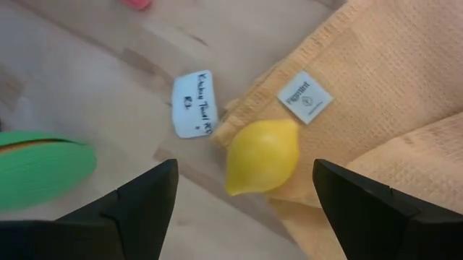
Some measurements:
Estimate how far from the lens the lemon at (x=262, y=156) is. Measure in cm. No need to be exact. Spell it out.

Fourteen centimetres.

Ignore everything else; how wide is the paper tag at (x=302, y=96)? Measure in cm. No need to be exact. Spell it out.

Three centimetres.

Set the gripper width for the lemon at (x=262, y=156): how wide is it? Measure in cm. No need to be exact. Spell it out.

Five centimetres.

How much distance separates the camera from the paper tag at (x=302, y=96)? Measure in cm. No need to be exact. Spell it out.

Seventeen centimetres.

